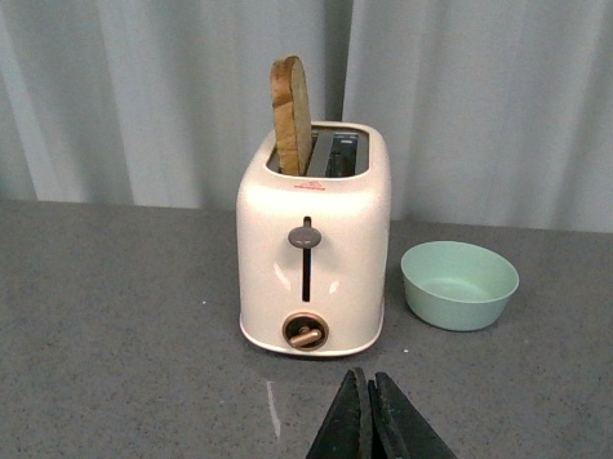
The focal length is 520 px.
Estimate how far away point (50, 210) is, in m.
0.755
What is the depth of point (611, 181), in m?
0.690
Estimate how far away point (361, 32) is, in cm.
58.7
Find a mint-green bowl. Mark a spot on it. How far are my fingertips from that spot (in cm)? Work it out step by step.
Where the fingertips would meet: at (362, 389), depth ≈ 10.2 cm
Mint-green bowl: at (460, 285), depth ≈ 58.3 cm
Ahead = object depth - fingertip depth = 58.3 - 10.2 = 48.1 cm
Right of the fingertips ≈ 15.3 cm
Down from the fingertips ≈ -1.6 cm
Distance = √(ahead² + right² + down²) = √(48.1² + 15.3² + (-1.6)²) = 50.5 cm
